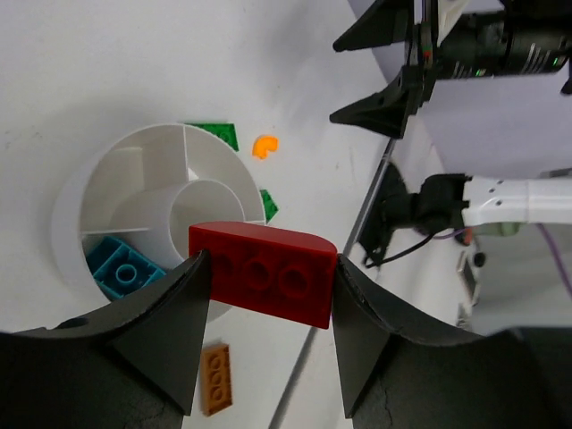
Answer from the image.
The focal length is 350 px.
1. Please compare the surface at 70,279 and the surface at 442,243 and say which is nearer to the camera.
surface at 70,279
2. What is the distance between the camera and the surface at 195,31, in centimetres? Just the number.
37.6
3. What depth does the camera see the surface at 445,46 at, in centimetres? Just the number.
30.1
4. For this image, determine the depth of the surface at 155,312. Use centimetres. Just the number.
8.3
